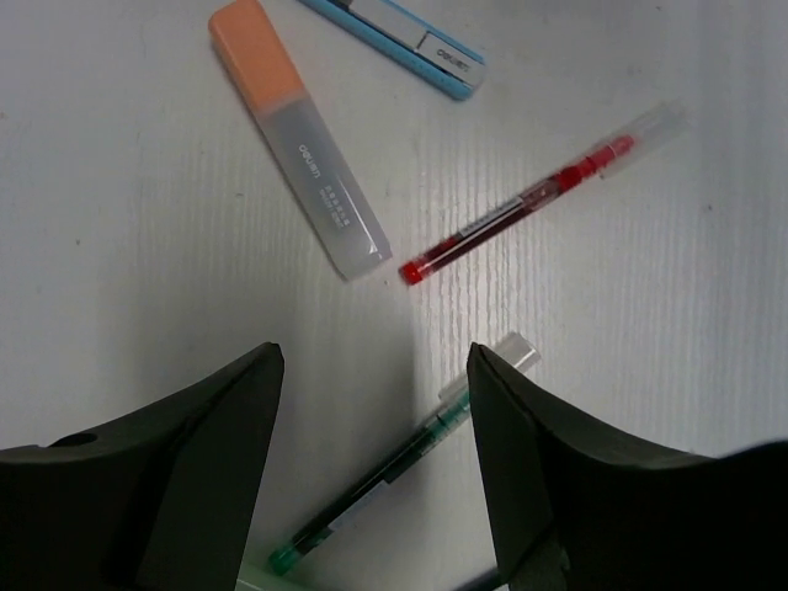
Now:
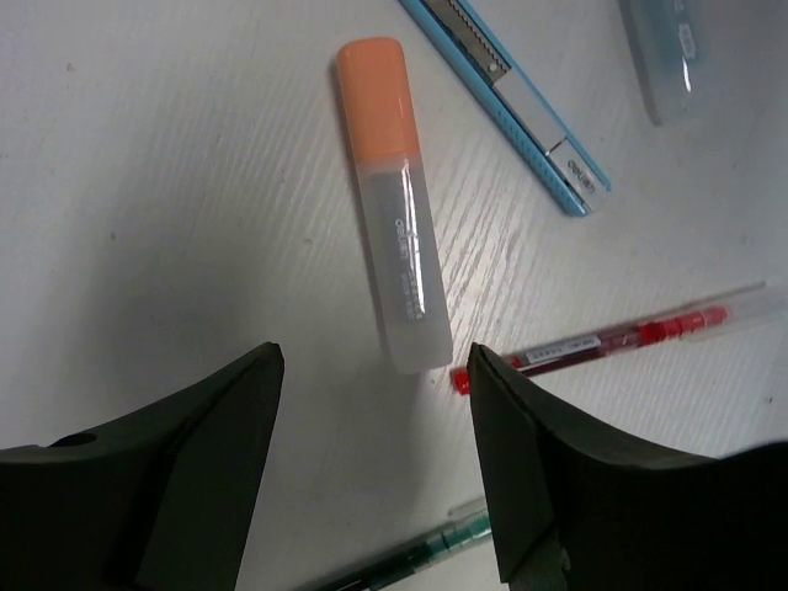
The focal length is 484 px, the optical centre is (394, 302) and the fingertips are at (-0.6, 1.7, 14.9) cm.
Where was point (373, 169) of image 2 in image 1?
[267, 111]
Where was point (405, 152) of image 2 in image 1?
[290, 88]
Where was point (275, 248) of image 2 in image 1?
[213, 209]
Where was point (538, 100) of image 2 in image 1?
[393, 8]
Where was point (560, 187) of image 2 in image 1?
[439, 76]
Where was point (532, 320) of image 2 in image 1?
[457, 202]
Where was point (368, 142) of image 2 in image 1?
[255, 89]
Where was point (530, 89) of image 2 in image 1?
[382, 2]
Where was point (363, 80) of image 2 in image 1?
[235, 40]
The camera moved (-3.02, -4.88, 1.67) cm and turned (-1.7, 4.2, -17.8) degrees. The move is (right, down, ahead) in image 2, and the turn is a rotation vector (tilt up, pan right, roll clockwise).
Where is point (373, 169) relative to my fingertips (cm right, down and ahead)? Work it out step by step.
Match in image 1: (267, 111)
Lens distortion: small
Corrected for the turn = (267, 111) rotated by (1.7, -4.2, 17.8) degrees = (296, 55)
Parallax in y = 55 - 169 = -114 px
Pixels from centre = 55 - 302 = -247 px
Depth = (focal length × move down - pixels from centre × move ahead) / parallax = (484 × (-4.88) - (-247) × 1.67) / (-114) = (-2361.92 - (-412.49)) / (-114) = -1949.43 / (-114) = 17.1 cm
Right of the camera = (x - centre x) × depth / focal length = (373 - 394) × 17.1 / 484 = -0.7 cm
Down from the camera = (y - centre y) × depth / focal length = (169 - 302) × 17.1 / 484 = -4.7 cm
From the fingertips = (right, down, depth) - fingertips = (-0.7, -4.7, 17.1) - (-0.6, 1.7, 14.9) = (-0.1, -6.4, 2.2) cm
Between the fingers? no
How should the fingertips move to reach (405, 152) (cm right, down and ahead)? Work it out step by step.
Match in image 1: (290, 88)
Lens distortion: small
Corrected for the turn = (290, 88) rotated by (1.7, -4.2, 17.8) degrees = (326, 40)
Parallax in y = 40 - 152 = -112 px
Pixels from centre = 40 - 302 = -262 px
Depth = (focal length × move down - pixels from centre × move ahead) / parallax = (484 × (-4.88) - (-262) × 1.67) / (-112) = (-2361.92 - (-437.54)) / (-112) = -1924.38 / (-112) = 17.2 cm
Right of the camera = (x - centre x) × depth / focal length = (405 - 394) × 17.2 / 484 = 0.4 cm
Down from the camera = (y - centre y) × depth / focal length = (152 - 302) × 17.2 / 484 = -5.3 cm
From the fingertips = (right, down, depth) - fingertips = (0.4, -5.3, 17.2) - (-0.6, 1.7, 14.9) = (1.0, -7.0, 2.3) cm
Between the fingers? no
